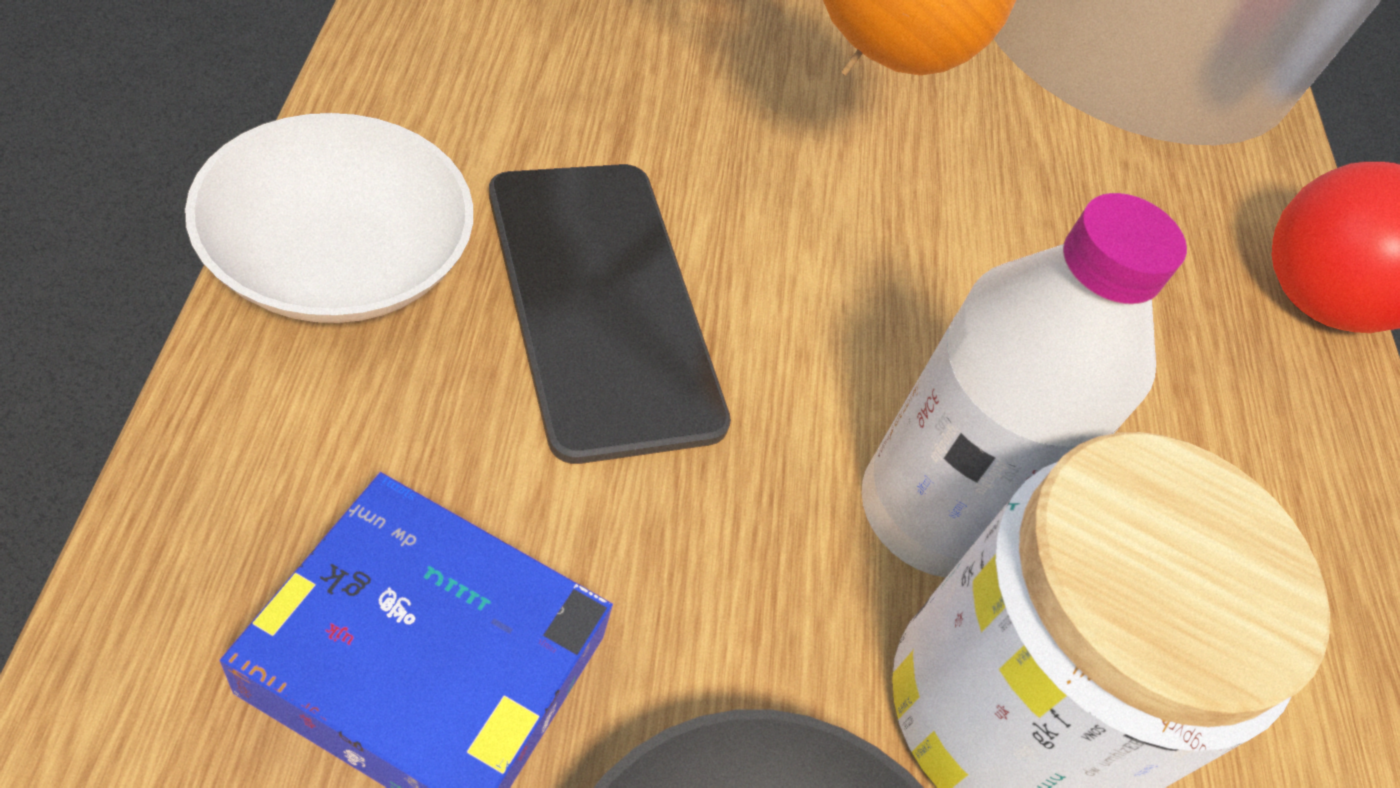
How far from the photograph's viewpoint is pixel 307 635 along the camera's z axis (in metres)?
0.333

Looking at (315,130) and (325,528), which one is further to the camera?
(315,130)

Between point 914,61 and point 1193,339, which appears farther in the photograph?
point 1193,339

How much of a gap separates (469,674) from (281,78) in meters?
1.208

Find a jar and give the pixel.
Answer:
(1113, 625)

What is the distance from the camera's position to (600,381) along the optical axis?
0.430 m

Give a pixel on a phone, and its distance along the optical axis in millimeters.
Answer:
(605, 314), 449 millimeters

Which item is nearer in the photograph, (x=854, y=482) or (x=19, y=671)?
(x=19, y=671)

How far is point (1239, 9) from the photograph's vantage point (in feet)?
1.734

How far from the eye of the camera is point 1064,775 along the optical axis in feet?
1.047

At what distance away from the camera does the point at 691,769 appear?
1.125ft

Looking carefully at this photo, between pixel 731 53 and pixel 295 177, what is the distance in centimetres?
22.8

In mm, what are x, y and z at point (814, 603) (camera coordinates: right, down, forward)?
(41, 74, 402)

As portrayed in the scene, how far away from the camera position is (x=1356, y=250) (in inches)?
19.17

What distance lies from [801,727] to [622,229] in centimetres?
22.4

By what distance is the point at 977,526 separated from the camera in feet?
1.271

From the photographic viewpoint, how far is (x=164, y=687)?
345mm

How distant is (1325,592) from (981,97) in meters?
0.352

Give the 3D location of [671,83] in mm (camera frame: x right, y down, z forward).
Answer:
(-14, -150, 549)
